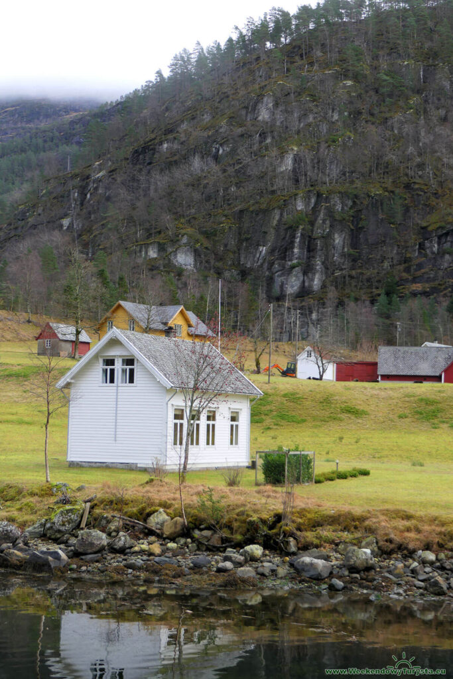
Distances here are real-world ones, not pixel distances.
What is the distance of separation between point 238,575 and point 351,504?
215 inches

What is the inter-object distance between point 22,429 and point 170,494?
26.0 metres

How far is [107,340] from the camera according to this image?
32.0 m

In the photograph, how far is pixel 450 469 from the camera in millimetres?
33375

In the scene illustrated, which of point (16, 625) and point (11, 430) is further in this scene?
point (11, 430)

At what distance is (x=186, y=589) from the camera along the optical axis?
17.6m

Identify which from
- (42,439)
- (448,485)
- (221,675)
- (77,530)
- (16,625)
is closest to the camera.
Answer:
(221,675)

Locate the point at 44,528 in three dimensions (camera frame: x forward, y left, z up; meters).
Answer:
(21.62, 6.04, -6.25)

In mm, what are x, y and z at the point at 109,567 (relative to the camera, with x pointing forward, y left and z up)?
(19156, 3427, -6708)

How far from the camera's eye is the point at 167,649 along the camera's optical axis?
44.3 ft

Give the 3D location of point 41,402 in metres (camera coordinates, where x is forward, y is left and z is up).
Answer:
(55.12, 15.63, -5.35)

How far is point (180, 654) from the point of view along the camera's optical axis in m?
13.2

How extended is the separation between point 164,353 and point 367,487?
12811 millimetres

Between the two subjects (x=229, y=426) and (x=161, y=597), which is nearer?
(x=161, y=597)

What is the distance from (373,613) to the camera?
15.5m

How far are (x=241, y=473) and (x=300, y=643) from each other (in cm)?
1519

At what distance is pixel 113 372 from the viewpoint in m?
32.3

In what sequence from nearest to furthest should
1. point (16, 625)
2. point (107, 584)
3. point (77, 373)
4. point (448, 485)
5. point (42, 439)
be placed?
1. point (16, 625)
2. point (107, 584)
3. point (448, 485)
4. point (77, 373)
5. point (42, 439)

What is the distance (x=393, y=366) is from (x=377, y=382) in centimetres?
263

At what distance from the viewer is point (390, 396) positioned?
58.4 metres

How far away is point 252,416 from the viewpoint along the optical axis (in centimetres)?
5516

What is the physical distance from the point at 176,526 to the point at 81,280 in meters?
60.2

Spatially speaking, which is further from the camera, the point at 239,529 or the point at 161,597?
the point at 239,529
